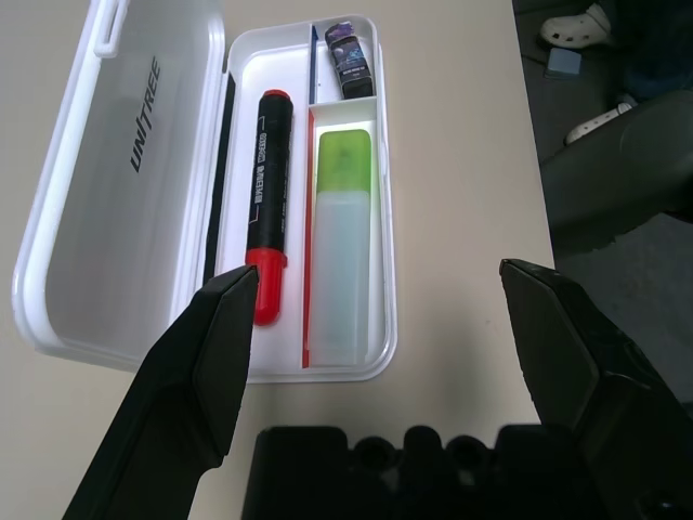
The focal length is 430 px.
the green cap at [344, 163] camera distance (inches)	8.4
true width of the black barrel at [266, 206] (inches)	0.7
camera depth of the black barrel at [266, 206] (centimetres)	20.5
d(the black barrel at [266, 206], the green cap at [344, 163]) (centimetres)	4.5
